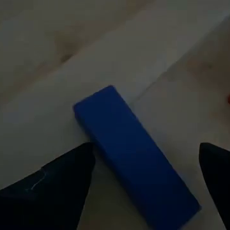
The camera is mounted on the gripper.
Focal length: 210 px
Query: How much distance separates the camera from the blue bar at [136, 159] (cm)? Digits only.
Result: 9.6
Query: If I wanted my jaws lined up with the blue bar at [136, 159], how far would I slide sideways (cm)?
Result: left by 0.7
